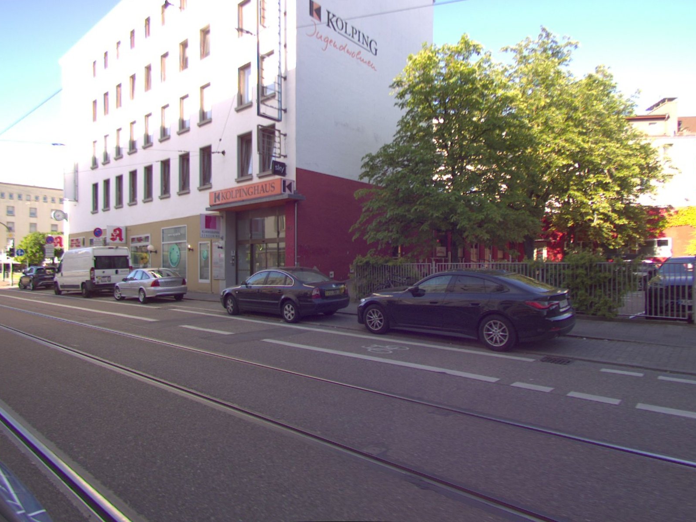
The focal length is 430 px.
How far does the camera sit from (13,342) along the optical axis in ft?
28.9

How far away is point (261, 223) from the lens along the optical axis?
72.7 ft

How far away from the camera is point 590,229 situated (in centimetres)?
2833

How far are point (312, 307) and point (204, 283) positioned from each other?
39.9 feet

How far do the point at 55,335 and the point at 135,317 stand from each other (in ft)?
11.6

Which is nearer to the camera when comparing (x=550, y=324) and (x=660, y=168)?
(x=550, y=324)

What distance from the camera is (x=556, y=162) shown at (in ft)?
68.4

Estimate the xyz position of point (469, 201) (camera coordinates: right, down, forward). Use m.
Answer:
(4.60, -2.18, 16.48)

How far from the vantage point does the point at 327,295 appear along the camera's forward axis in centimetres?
1134

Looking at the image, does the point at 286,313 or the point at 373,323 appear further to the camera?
the point at 286,313

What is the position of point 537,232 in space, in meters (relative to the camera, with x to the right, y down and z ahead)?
(7.75, -1.12, 17.80)

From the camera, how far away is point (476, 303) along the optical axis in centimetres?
836

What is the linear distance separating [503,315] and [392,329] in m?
2.45

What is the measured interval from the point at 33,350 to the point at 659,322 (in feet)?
41.7

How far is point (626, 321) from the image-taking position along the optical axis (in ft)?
32.9

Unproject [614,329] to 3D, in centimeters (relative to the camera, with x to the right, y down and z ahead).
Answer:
(577, 144, 946)

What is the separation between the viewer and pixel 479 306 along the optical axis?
8278 mm

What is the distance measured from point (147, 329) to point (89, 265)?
13154 mm

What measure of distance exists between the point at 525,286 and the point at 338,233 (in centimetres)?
1218

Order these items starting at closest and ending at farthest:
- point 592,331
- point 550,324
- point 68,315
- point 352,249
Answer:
1. point 550,324
2. point 592,331
3. point 68,315
4. point 352,249

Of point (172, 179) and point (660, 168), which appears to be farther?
point (660, 168)

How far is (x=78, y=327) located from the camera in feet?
36.8

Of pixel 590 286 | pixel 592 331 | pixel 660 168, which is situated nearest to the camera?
pixel 592 331
